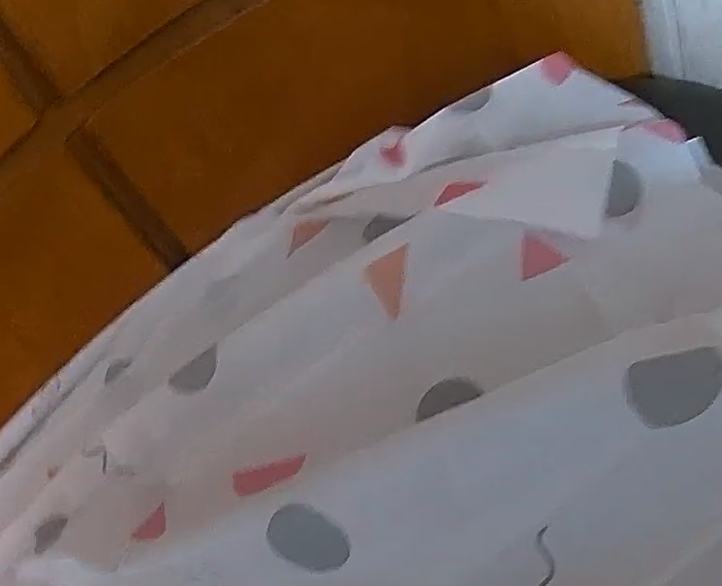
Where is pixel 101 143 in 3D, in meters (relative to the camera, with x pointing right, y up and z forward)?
(-0.161, 0.100, 0.338)

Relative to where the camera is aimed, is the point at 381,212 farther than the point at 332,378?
Yes

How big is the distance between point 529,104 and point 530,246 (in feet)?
0.26

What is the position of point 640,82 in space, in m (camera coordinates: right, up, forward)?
(0.198, 0.174, 0.403)

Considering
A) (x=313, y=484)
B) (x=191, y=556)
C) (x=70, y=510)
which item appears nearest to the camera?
(x=313, y=484)

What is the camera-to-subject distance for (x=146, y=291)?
395 mm

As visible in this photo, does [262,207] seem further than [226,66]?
Yes

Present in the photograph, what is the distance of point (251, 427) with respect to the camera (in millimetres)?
279

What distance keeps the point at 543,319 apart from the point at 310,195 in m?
0.17

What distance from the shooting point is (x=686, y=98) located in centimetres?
35.7

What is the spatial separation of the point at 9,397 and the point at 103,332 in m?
0.09

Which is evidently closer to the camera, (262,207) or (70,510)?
(70,510)

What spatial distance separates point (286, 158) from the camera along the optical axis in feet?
1.27

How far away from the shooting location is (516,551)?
17.6 cm

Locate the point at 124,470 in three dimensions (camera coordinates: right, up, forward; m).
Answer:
(-0.127, -0.083, 0.286)

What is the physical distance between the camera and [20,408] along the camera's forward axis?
392 millimetres

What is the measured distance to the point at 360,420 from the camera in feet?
0.85

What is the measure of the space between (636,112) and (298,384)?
0.751 ft

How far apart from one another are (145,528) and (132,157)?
219 mm

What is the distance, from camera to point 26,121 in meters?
0.31

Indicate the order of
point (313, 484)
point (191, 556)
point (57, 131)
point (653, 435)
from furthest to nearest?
1. point (57, 131)
2. point (191, 556)
3. point (313, 484)
4. point (653, 435)

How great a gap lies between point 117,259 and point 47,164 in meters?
0.08

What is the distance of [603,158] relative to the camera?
0.899ft
